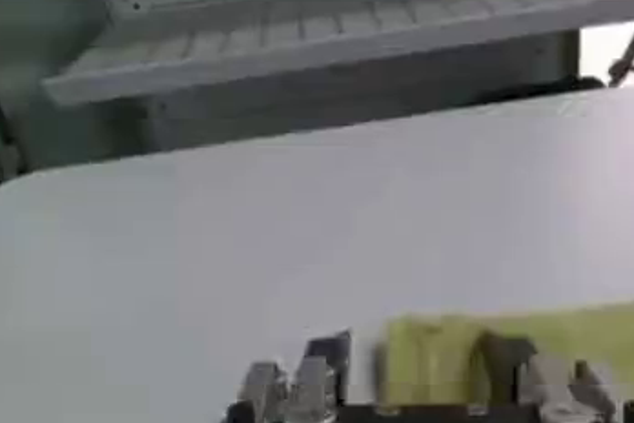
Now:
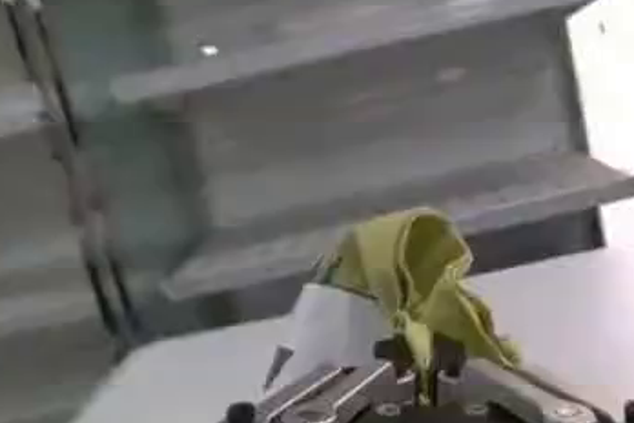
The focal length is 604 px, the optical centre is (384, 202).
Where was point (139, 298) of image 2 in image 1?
[10, 98]
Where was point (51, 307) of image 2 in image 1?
out of view
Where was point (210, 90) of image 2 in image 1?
out of view
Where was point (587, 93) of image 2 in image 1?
out of view
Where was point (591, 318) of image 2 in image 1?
out of view
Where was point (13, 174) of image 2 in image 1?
out of view
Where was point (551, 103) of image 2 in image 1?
out of view
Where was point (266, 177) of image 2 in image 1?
out of view
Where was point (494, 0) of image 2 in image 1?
out of view
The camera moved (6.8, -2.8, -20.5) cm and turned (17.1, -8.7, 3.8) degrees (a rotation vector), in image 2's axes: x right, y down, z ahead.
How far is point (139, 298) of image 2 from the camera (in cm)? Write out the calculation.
Same point in image 1: (10, 98)
Lens distortion: small
Without the rotation = (10, 98) rotated by (-17.1, 8.7, -3.8) degrees = (128, 301)
Parallax in x = 128 - 139 = -11 px
Pixels from centre = 128 - 384 = -256 px
Depth = (focal length * move right - pixels from centre * move ahead) / parallax = (604 * 6.8 - (-256) * (-20.5)) / (-11) = (4107.2 - 5248) / (-11) = -1140.8 / (-11) = 103.7 cm
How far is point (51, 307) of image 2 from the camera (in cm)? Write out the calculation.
Same point in image 1: out of view, so can't triangulate
Estimated depth ~ 109.9 cm
